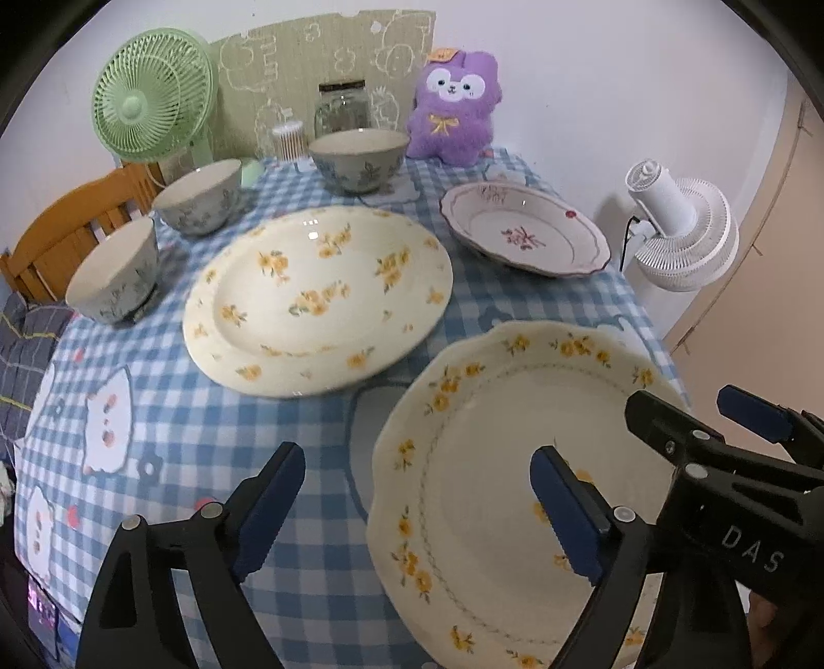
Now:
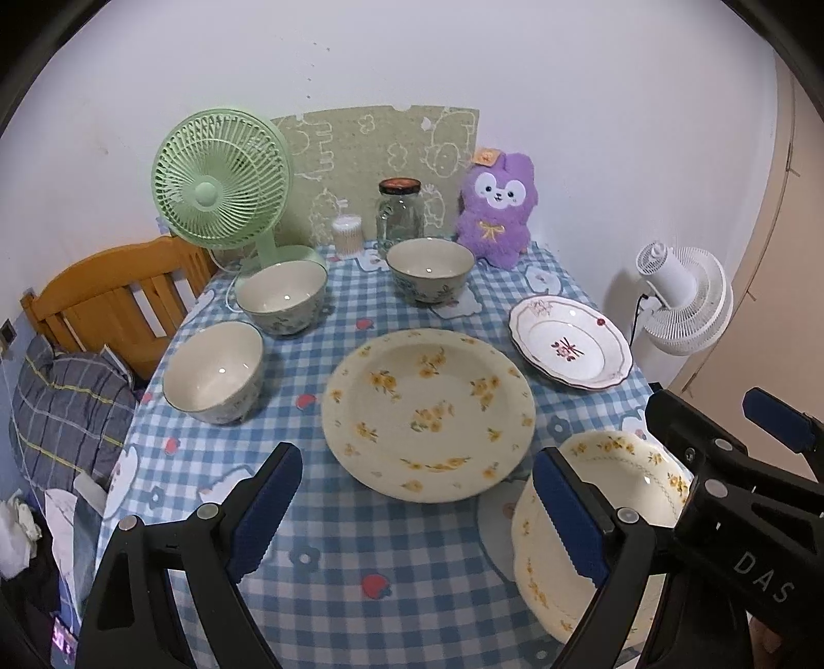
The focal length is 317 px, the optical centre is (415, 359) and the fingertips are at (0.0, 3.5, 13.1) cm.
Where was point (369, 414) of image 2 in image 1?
[244, 297]
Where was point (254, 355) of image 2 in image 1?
[138, 242]
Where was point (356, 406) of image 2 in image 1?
[230, 288]
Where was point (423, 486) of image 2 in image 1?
[262, 373]
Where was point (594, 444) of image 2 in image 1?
[543, 341]
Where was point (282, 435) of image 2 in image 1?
[163, 330]
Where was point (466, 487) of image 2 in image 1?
[318, 377]
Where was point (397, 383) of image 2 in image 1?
[289, 265]
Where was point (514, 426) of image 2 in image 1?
[416, 304]
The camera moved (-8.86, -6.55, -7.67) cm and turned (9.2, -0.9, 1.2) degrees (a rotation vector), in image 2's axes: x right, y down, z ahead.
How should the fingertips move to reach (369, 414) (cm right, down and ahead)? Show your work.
In image 1: (244, 297)
Lens distortion: too large to triangulate
Estimated depth ≈ 31.1 cm
Right of the camera = (x − centre x) × depth / focal length = (369 − 415) × 31.1 / 317 = -4.5 cm
Down from the camera = (y − centre y) × depth / focal length = (414 − 359) × 31.1 / 317 = 5.4 cm
From the fingertips = (right, down, depth) − fingertips = (-4.5, 5.4, 31.1) − (0.0, 3.5, 13.1) = (-4.5, 1.9, 18.0) cm
Would closing now pinch that exact spot? no
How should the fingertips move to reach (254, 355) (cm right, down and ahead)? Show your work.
In image 1: (138, 242)
Lens distortion: too large to triangulate
Estimated depth ≈ 31.2 cm
Right of the camera ≈ -17.5 cm
Down from the camera ≈ -0.4 cm
From the fingertips = (right, down, depth) − fingertips = (-17.5, -0.4, 31.2) − (0.0, 3.5, 13.1) = (-17.5, -3.9, 18.1) cm
Would closing now pinch that exact spot? no
